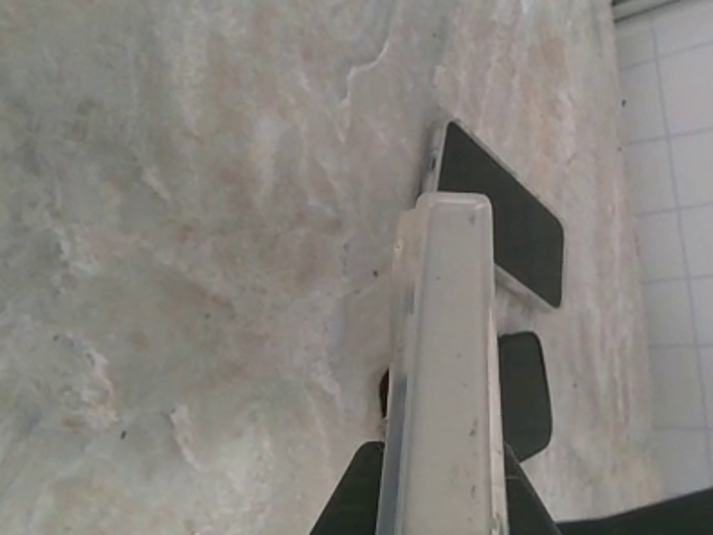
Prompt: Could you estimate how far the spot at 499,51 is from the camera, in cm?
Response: around 48.5 cm

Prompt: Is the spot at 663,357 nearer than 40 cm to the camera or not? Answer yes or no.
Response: no

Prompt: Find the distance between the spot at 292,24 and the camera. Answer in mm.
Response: around 335 mm

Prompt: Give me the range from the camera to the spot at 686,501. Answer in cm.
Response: around 18.1 cm

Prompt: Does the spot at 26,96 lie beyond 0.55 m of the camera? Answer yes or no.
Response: no

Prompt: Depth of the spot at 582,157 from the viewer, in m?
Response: around 0.572 m

